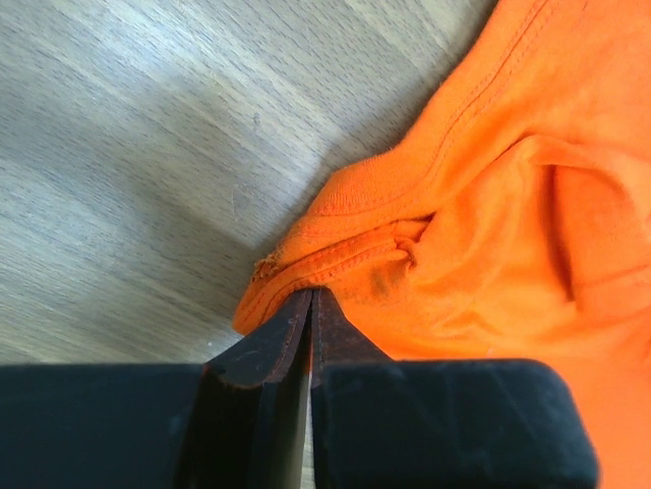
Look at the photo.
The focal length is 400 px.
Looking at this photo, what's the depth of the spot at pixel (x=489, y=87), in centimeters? Close to 14.5 centimeters.
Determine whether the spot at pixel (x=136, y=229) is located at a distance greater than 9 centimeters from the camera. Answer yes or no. yes
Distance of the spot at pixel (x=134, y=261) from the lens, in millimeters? 128 millimeters.
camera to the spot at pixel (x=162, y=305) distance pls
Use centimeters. It's 13.6 centimeters away.
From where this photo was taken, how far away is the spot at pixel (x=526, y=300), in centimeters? It's 17.8 centimeters away.
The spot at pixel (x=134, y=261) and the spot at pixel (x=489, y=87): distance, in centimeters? Approximately 13.9 centimeters.
